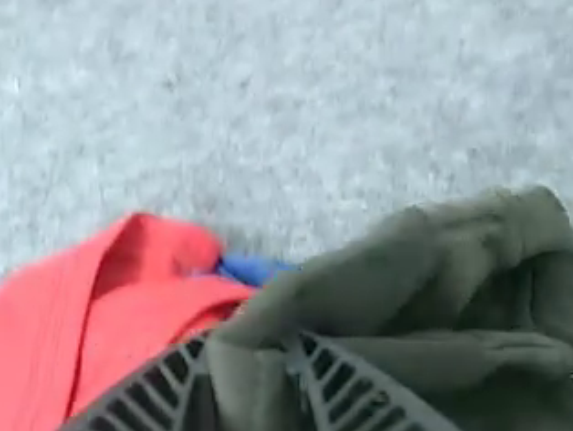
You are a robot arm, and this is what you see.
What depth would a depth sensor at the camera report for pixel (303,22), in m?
0.293 m

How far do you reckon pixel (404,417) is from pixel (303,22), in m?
0.209 m

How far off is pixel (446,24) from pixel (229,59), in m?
0.076 m

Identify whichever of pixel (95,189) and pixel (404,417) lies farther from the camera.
Pixel (95,189)

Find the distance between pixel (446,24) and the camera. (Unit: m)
0.284 m

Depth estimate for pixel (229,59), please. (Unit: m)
0.291 m

